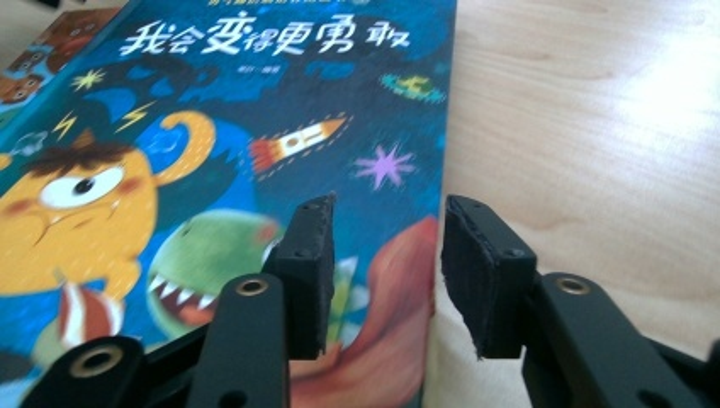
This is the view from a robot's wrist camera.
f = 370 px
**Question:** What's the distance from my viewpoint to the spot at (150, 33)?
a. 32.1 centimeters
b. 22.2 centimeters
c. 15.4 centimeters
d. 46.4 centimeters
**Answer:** b

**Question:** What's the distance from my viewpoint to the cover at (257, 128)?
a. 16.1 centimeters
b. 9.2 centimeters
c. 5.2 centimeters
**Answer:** a

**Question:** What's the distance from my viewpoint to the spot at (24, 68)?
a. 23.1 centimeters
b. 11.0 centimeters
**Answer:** a

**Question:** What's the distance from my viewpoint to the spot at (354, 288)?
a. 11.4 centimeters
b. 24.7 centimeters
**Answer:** a

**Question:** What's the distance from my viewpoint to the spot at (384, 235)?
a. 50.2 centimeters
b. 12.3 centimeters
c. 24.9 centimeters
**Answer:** b

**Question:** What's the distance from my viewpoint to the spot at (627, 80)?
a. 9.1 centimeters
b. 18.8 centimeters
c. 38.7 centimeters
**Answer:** b

